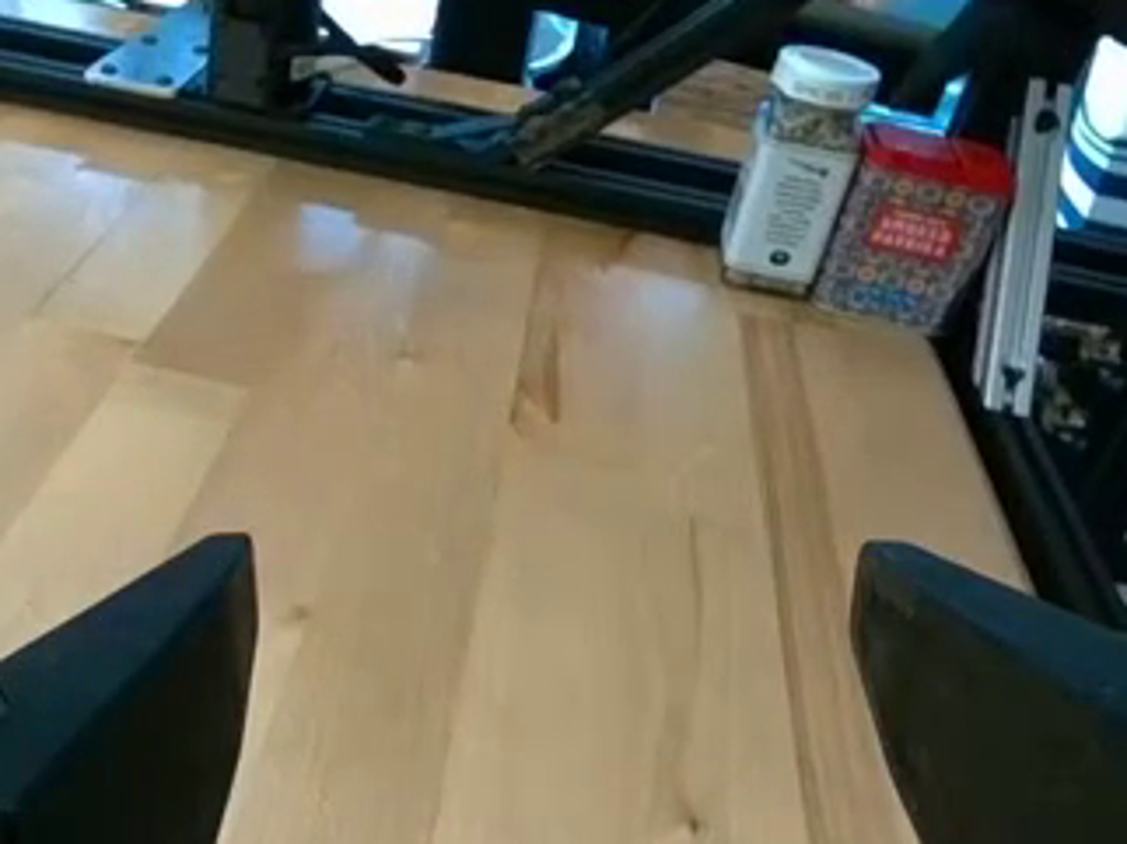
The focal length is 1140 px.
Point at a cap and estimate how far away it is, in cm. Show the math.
Location: (820, 78)
Endpoints: (774, 65), (876, 90)
Apparent span = sqrt((876 - 774)^2 + (90 - 65)^2) = 105 px
Real span: about 4.4 cm
Depth = focal length * real span / apparent span = 1140 * 4.4 / 105 = 47.8 cm
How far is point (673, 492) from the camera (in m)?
0.40
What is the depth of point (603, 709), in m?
0.32
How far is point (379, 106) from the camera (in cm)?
61.8
